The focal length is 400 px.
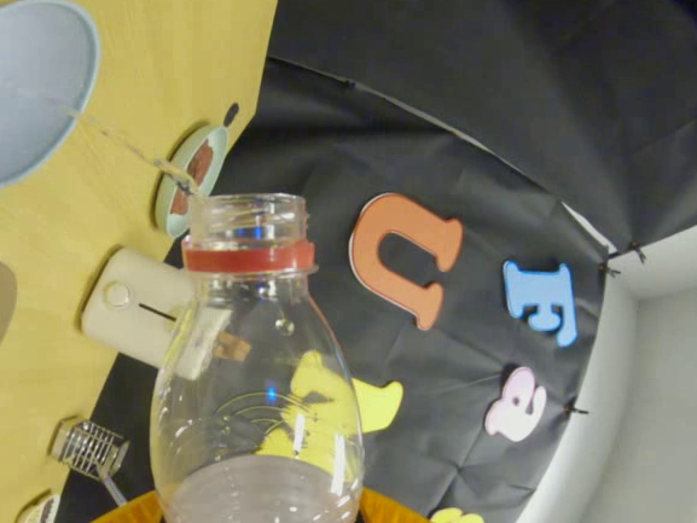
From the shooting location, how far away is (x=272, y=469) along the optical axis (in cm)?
7.7

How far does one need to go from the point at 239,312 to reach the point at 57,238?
0.993 ft

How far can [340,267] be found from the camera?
0.868 metres

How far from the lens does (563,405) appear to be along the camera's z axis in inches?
46.05

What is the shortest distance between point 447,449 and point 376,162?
0.864 meters

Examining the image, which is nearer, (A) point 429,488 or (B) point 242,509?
(B) point 242,509

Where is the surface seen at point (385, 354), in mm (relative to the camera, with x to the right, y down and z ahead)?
(90, 238, 881)

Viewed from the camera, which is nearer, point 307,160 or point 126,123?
point 126,123

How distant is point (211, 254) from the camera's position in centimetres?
8.6

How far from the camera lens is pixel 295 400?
0.273ft

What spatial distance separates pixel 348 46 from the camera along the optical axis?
86.7 cm

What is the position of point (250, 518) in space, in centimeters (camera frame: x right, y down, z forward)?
(-2.1, 7.0, 7.3)

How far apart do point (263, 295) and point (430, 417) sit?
95.4cm

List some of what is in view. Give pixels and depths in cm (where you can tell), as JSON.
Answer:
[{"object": "round dish", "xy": [192, 175], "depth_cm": 50.6}, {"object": "clear plastic bottle", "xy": [256, 417]}, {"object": "small cream box", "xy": [135, 306], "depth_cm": 38.8}]

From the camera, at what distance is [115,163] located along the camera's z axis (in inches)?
13.14

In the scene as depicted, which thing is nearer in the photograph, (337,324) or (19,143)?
(19,143)

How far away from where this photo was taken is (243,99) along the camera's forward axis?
2.108ft

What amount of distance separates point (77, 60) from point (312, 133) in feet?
2.830
